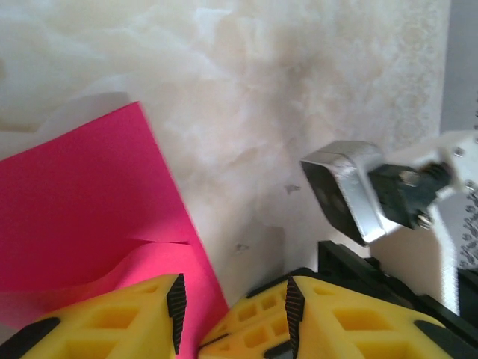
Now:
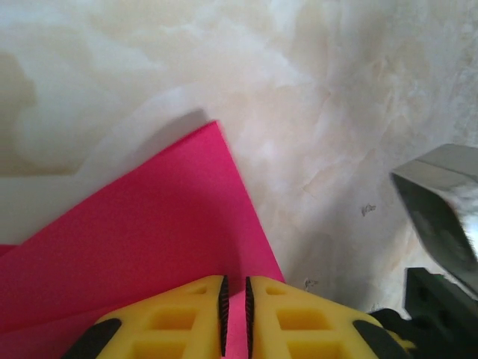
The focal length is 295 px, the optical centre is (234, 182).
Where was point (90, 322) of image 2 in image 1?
on the gripper
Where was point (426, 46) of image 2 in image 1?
[336, 58]
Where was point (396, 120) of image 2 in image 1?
[313, 116]
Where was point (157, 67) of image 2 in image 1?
[101, 58]
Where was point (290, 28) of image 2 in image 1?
[211, 35]
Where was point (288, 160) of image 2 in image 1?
[214, 139]
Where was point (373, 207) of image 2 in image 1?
[298, 188]
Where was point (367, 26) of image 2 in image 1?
[280, 38]
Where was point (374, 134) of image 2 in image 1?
[293, 125]
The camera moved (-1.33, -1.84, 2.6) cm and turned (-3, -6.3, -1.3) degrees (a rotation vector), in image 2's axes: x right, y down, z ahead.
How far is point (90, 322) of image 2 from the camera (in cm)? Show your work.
Same point in image 1: it moves with the camera, so can't triangulate
Depth ≈ 6.7 cm
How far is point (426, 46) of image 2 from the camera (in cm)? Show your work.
Same point in image 1: (336, 58)
Lens distortion: small
Without the rotation = (336, 58) rotated by (3, 6.3, 1.3) degrees = (380, 36)
Shift in x = 380 - 426 = -46 px
Pixels from centre = 380 - 234 = 146 px
Depth = (focal length * move right - pixels from centre * move ahead) / shift = (295 * (-1.33) - 146 * 2.6) / (-46) = (-392.35 - 379.6) / (-46) = -771.95 / (-46) = 16.8 cm
